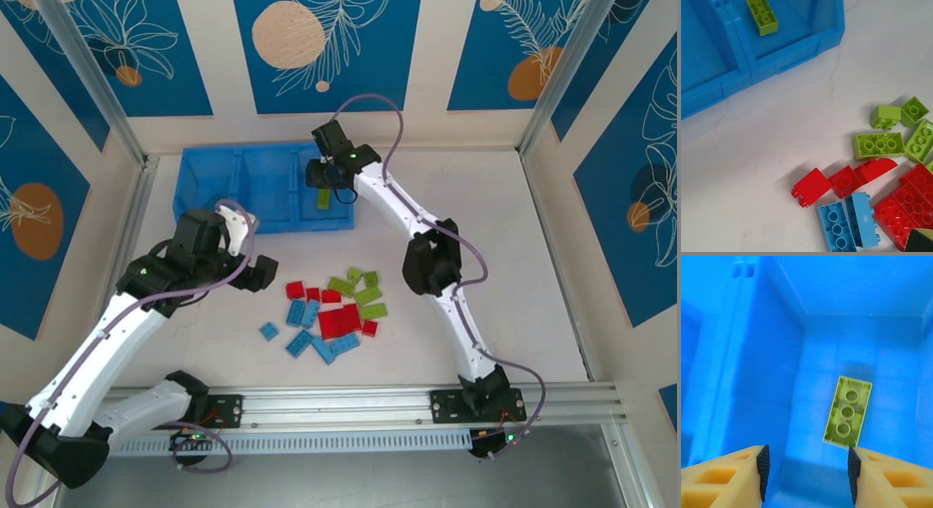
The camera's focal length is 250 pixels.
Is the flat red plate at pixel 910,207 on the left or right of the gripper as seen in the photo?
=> Looks like right.
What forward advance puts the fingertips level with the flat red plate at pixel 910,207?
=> About 7.2 inches along the axis.
